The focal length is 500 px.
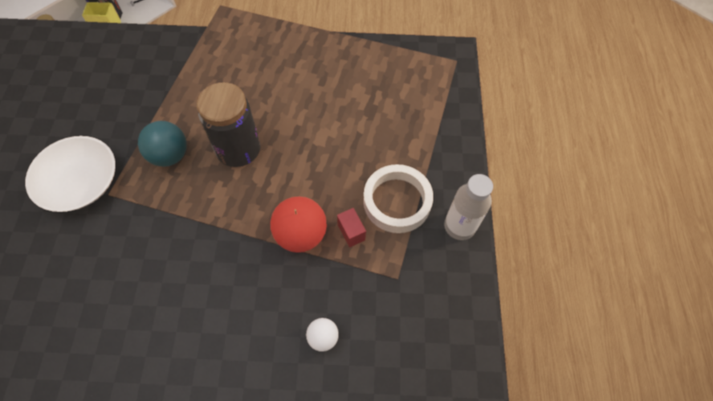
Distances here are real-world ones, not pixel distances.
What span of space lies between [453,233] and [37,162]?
1.991ft

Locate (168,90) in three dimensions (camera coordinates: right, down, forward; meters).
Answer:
(-0.309, -0.180, 0.816)

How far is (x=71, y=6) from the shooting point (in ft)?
6.13

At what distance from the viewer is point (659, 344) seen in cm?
141.0

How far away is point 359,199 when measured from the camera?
2.395 ft

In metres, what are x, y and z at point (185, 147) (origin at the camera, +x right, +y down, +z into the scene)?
(-0.251, -0.078, 0.732)

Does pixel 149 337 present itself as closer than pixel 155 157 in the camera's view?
Yes

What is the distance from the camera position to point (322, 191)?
73.5cm

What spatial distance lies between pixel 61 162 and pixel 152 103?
162mm

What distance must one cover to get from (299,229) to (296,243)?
0.02 meters

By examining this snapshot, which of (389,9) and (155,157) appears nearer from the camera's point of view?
(155,157)

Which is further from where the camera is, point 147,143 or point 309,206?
point 147,143

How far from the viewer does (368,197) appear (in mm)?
705

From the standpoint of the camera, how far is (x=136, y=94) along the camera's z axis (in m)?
0.81

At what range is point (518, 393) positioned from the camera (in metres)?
1.35

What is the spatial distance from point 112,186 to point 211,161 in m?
0.15

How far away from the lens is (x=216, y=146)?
2.304 ft
